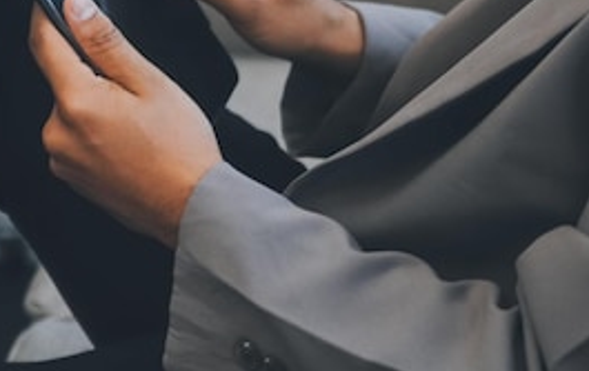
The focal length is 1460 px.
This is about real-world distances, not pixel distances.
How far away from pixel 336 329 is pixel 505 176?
0.41ft

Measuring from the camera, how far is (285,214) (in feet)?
2.49

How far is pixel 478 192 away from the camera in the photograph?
0.77m

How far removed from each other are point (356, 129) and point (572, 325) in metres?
0.47

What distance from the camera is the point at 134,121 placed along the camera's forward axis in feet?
2.60

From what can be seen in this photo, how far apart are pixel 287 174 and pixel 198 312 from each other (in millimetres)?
316

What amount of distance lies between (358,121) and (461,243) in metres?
0.31

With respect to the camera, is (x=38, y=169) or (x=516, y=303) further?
(x=38, y=169)

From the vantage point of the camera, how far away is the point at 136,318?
100 cm

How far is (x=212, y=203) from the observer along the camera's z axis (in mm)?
755

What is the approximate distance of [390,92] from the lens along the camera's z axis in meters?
1.02

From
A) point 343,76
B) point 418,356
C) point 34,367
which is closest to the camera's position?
point 418,356

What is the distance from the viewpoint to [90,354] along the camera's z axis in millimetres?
940

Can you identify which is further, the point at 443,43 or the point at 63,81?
the point at 443,43

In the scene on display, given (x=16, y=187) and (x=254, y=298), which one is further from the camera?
(x=16, y=187)

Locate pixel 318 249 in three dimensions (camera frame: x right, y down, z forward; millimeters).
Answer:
(13, 33, 747)

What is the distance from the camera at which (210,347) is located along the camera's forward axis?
2.52ft

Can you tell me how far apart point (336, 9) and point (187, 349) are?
0.39 m

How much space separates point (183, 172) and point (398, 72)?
0.29m

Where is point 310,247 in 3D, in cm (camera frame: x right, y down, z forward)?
(1, 3, 75)

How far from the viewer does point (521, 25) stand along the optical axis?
31.7 inches

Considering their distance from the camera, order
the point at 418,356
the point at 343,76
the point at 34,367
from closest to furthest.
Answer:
1. the point at 418,356
2. the point at 34,367
3. the point at 343,76

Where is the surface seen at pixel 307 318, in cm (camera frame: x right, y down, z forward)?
(1, 7, 72)
